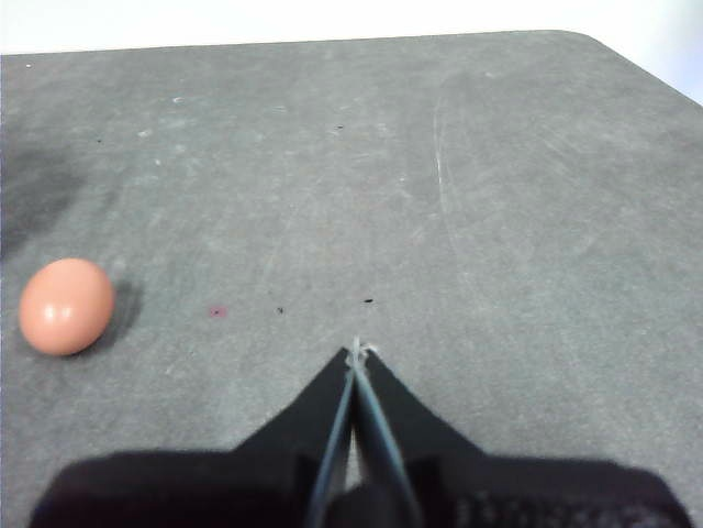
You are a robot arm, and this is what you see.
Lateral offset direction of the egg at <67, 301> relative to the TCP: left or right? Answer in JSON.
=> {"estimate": "left"}
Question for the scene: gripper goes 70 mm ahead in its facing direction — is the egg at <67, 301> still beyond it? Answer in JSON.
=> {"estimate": true}
